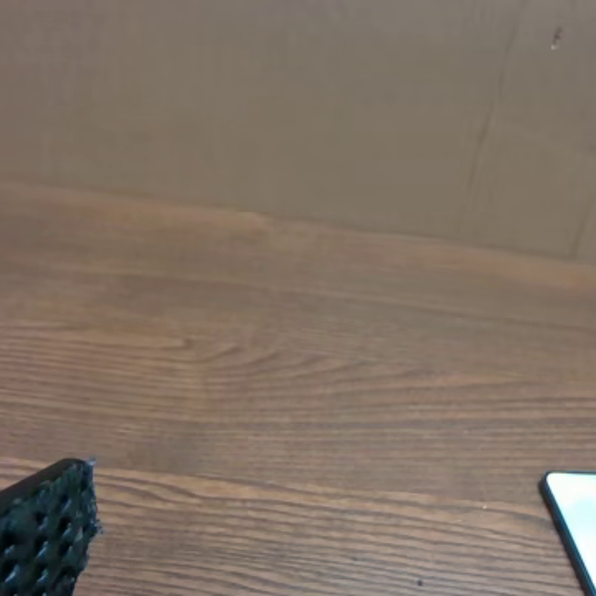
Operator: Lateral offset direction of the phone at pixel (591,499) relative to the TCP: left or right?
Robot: right
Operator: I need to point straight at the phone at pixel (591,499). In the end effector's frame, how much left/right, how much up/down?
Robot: 13.9 centimeters to the right / 17.1 centimeters down
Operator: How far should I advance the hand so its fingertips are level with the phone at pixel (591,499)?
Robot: 15.9 centimeters
